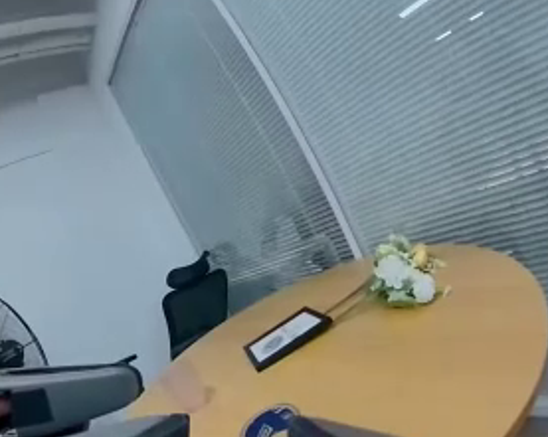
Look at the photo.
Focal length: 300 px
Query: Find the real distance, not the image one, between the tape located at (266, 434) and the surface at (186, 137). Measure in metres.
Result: 1.467
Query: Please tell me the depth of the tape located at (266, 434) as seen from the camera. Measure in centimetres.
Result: 33.6
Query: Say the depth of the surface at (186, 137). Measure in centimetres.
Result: 153.3
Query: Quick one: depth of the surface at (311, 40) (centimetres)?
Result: 93.8
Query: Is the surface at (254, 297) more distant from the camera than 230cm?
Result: No
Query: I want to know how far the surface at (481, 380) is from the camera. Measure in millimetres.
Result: 299
